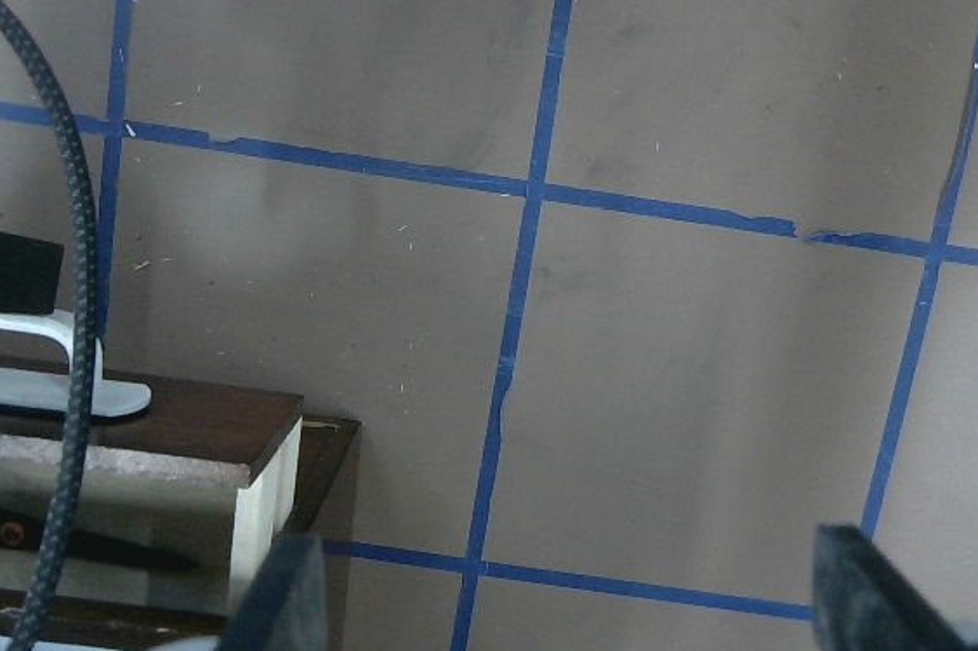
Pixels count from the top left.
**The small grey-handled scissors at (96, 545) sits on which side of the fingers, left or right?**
left

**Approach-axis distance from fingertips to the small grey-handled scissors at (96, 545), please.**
about 177 millimeters

